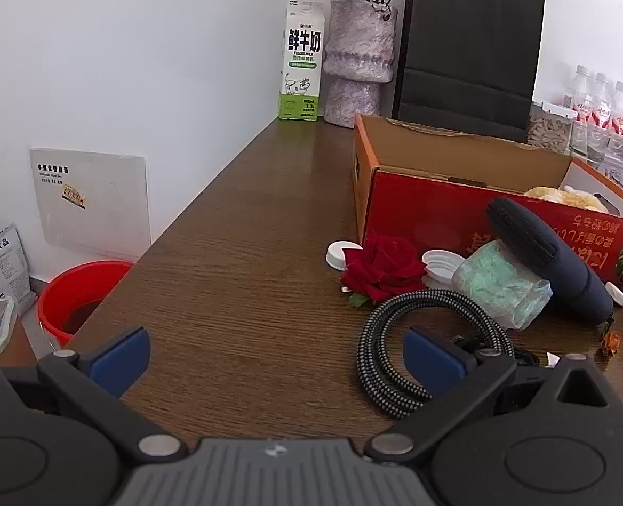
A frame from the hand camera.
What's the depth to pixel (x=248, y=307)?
~0.252 meters
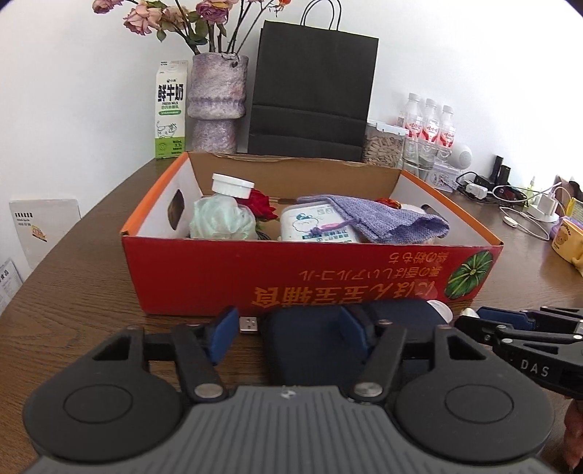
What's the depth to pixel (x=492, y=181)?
~0.746 meters
